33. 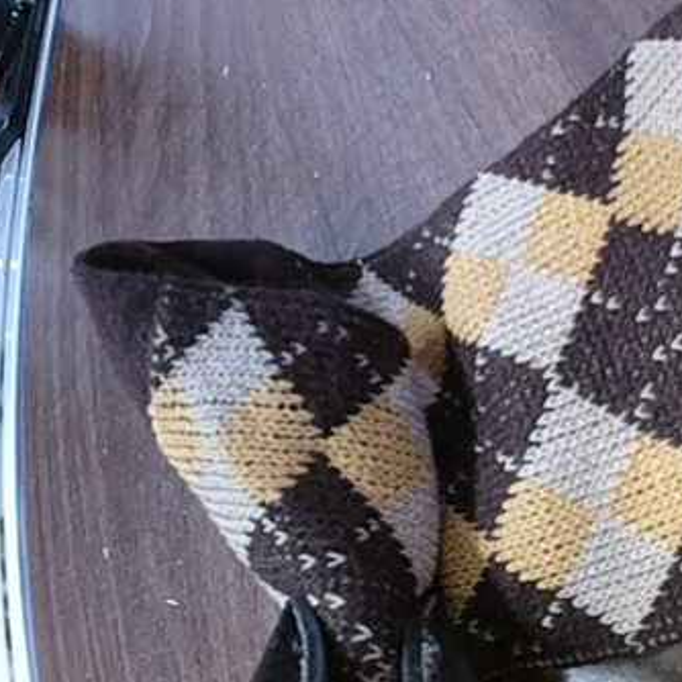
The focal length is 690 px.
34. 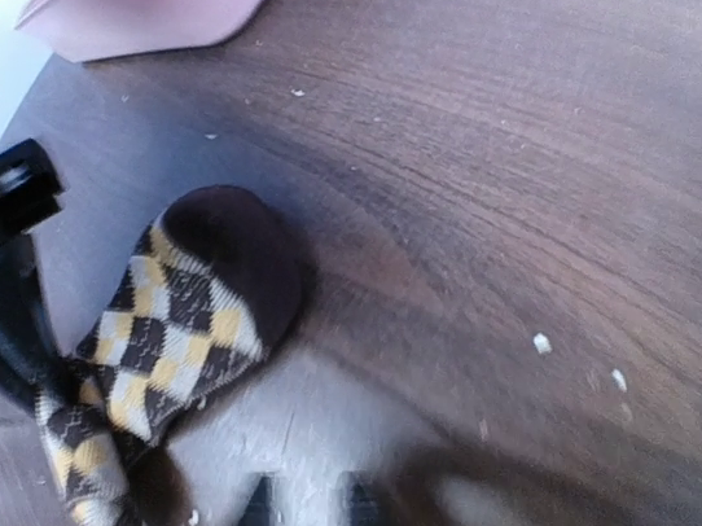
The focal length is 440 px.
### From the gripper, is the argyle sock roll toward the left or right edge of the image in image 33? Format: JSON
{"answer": "right"}

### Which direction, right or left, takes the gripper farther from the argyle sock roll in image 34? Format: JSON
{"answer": "right"}

